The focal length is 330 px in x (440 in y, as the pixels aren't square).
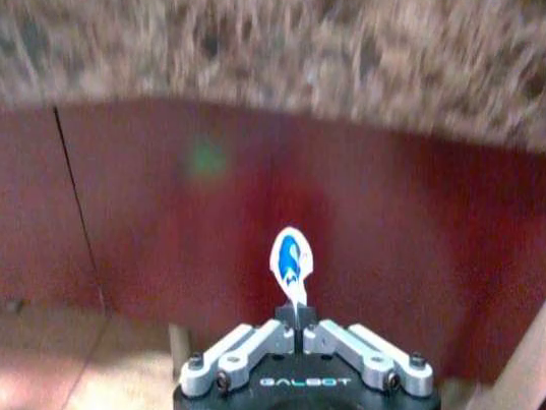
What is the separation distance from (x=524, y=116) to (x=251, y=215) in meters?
0.360

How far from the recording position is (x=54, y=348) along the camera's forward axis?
83.2 cm

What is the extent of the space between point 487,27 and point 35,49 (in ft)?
1.543

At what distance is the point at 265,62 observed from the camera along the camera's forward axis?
1.231ft

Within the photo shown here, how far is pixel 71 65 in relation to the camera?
36.4 cm

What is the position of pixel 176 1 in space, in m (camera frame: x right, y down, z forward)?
(-0.102, -0.160, 0.352)

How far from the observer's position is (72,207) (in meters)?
0.552

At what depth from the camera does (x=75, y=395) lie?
0.762 m

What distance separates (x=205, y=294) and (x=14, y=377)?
54.3cm

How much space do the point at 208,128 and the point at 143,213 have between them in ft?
0.560

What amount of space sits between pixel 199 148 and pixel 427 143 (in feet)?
1.015

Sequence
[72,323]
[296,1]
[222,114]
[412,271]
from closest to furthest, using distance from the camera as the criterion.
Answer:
[296,1] < [222,114] < [412,271] < [72,323]

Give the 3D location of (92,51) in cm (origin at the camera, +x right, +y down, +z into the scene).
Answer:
(-19.5, -12.4, 36.0)

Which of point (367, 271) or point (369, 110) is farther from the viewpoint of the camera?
point (367, 271)

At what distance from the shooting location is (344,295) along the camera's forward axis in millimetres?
570

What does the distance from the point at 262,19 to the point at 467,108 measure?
23.9cm

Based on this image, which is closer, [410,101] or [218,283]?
[410,101]

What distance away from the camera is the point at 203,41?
370 millimetres

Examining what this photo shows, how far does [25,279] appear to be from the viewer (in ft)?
2.099

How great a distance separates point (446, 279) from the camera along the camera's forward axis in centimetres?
53.1

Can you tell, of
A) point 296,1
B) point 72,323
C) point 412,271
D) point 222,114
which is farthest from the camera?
point 72,323

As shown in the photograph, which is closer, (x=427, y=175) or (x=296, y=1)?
(x=296, y=1)

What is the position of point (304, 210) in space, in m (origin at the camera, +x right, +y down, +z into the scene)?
(0.048, 0.006, 0.503)
